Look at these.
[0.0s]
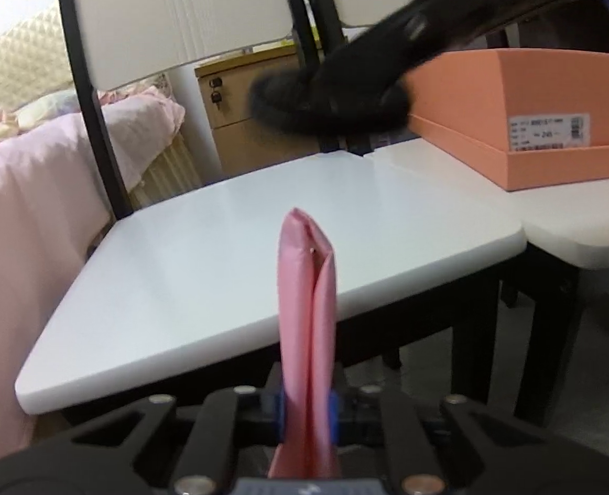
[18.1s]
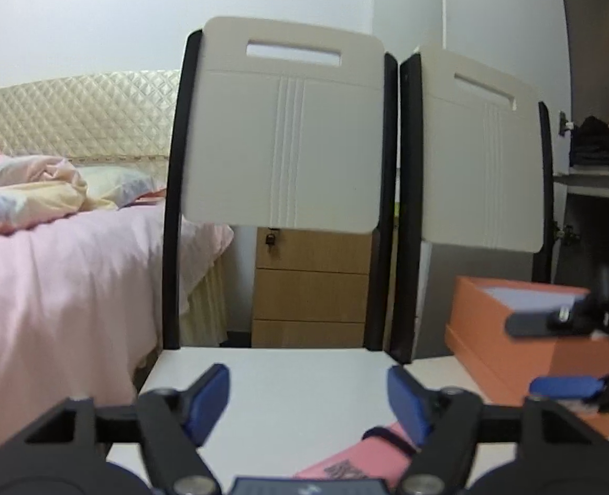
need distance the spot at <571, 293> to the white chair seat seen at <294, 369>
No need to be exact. 22 in
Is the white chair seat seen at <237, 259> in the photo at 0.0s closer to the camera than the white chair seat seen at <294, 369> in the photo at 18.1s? yes
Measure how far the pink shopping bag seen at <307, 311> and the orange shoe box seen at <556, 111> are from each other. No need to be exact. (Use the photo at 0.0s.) 12 in
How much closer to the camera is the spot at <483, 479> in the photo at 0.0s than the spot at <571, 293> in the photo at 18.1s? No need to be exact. 22 in
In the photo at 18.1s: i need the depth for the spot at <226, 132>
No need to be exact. 22 in
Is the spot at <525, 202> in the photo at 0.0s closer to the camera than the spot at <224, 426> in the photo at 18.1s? yes
